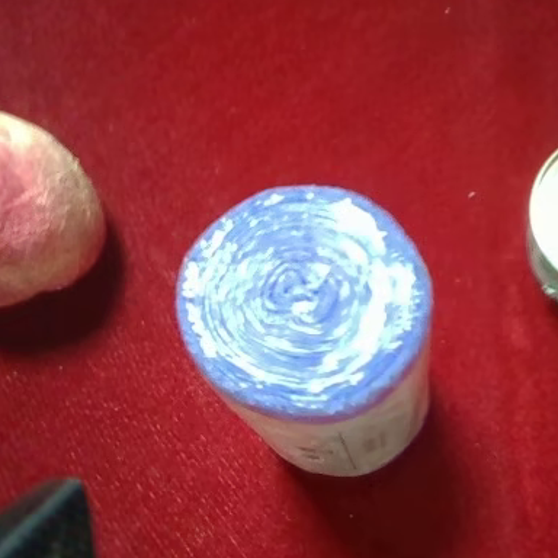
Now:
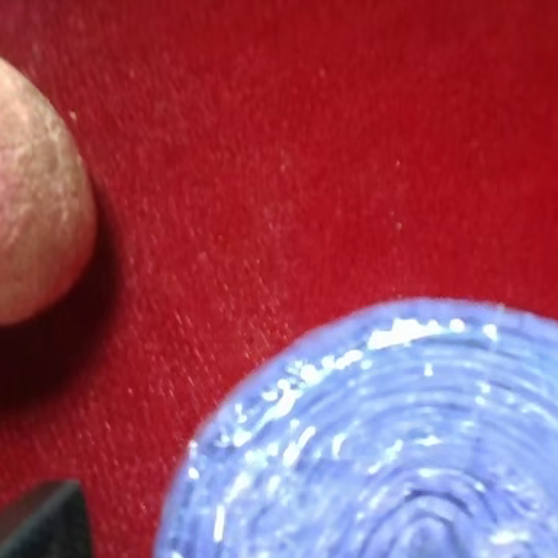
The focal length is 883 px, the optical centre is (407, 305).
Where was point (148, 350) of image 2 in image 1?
[150, 296]
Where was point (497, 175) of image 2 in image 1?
[353, 155]
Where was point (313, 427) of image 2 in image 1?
[236, 244]
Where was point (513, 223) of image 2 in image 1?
[367, 183]
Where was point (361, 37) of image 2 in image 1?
[254, 83]
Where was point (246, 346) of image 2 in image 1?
hidden
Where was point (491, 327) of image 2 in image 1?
[309, 192]
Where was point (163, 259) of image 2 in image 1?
[149, 239]
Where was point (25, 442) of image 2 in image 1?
[81, 362]
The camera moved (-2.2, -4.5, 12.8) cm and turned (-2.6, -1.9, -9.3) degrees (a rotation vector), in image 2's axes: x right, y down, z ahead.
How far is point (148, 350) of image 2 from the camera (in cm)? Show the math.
In image 1: (150, 296)
Lens distortion: small
With the camera's turn undone = (150, 296) rotated by (2.6, 1.9, 9.3) degrees = (189, 217)
Parallax in y = 217 − 350 = -133 px
Pixels from centre = 217 − 305 = -88 px
Depth = (focal length × move down − pixels from centre × move ahead) / parallax = (883 × (-4.5) − (-88) × 12.8) / (-133) = (-3973.5 − (-1126.4)) / (-133) = -2847.1 / (-133) = 21.4 cm
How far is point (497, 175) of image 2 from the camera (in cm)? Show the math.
In image 1: (353, 155)
Lens distortion: small
With the camera's turn undone = (353, 155) rotated by (2.6, 1.9, 9.3) degrees = (410, 109)
Parallax in x = 410 − 497 = -87 px
Pixels from centre = 410 − 407 = 3 px
Depth = (focal length × move right − pixels from centre × move ahead) / parallax = (883 × (-2.2) − 3 × 12.8) / (-87) = (-1942.6 − 38.4) / (-87) = -1981 / (-87) = 22.8 cm
